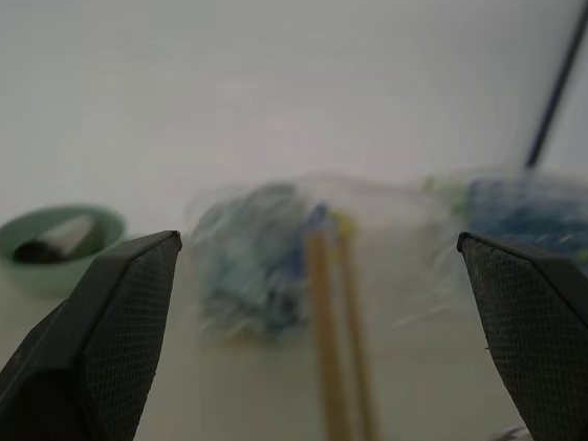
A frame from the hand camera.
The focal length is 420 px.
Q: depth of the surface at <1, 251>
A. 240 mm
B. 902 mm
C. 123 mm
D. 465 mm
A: D
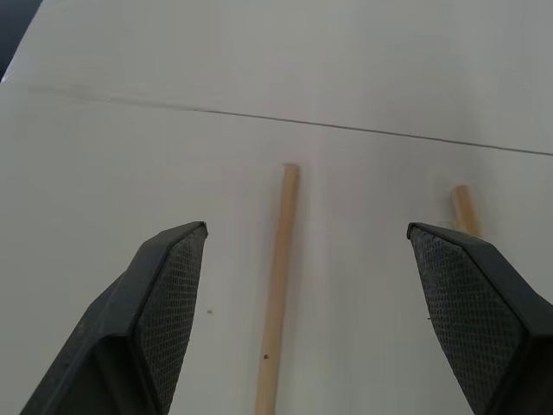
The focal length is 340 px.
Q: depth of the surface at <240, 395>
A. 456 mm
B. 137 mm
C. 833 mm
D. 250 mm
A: B
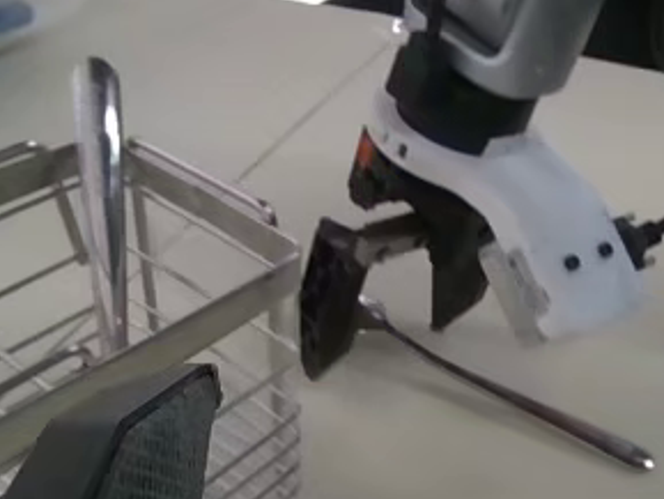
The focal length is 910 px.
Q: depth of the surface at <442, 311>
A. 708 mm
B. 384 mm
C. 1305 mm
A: B
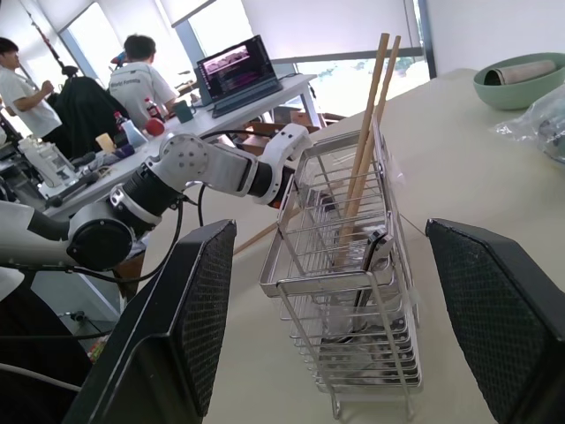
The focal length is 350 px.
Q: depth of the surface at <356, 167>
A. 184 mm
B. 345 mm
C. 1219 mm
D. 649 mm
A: B
